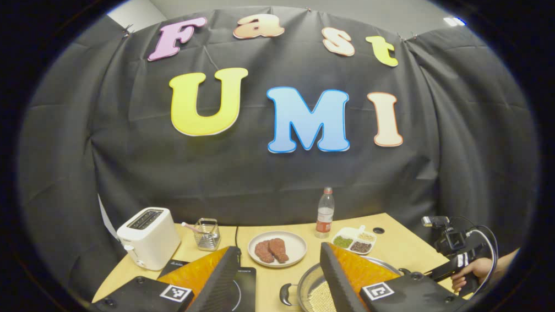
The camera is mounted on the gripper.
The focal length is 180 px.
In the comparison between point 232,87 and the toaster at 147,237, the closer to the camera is the toaster at 147,237.
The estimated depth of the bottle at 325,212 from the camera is sixty-one centimetres.
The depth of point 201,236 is fifty-six centimetres.
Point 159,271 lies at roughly thirty-six centimetres from the camera.
